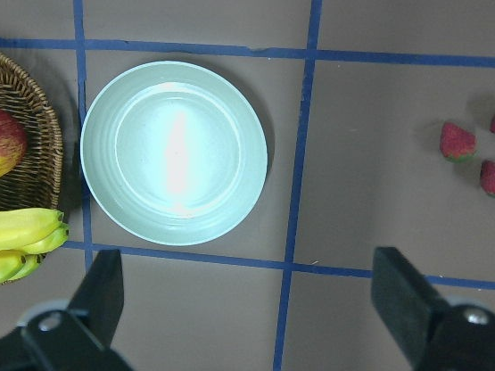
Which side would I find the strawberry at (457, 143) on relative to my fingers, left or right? right
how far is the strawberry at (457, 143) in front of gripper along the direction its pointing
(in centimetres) roughly 24.5 centimetres
